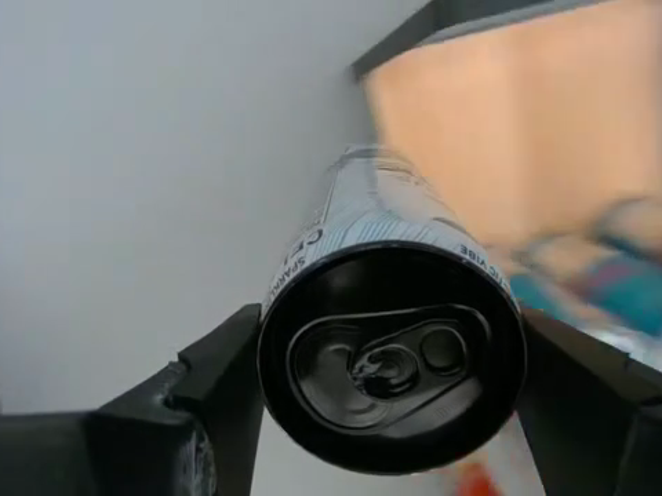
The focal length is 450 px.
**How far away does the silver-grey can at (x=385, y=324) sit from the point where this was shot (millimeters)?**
~85mm.

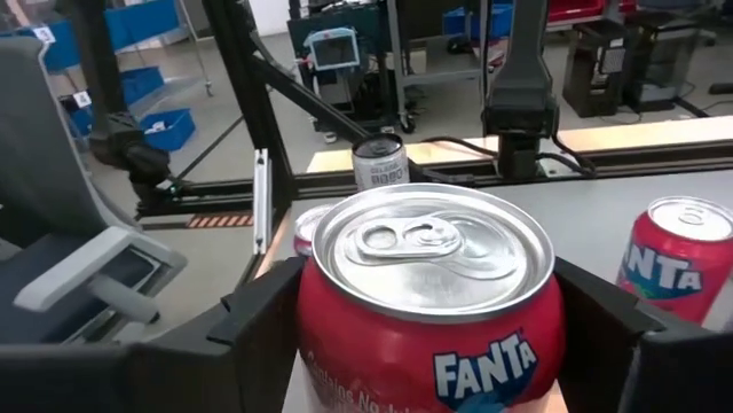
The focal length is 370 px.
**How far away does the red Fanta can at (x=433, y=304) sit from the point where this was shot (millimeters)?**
~69mm.

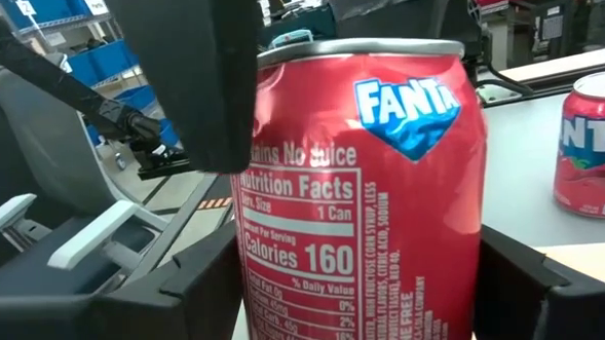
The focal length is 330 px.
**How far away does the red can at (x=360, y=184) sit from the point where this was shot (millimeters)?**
~61mm.

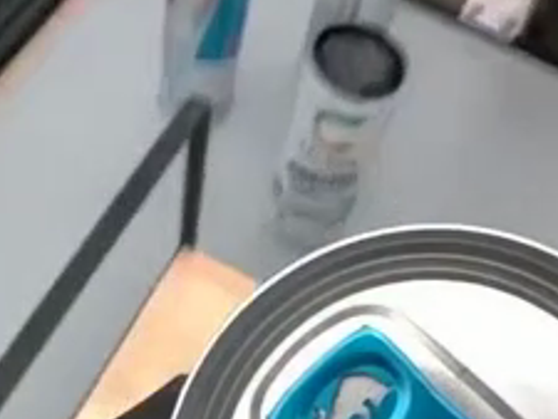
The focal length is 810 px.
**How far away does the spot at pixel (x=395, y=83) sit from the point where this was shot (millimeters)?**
~439mm.

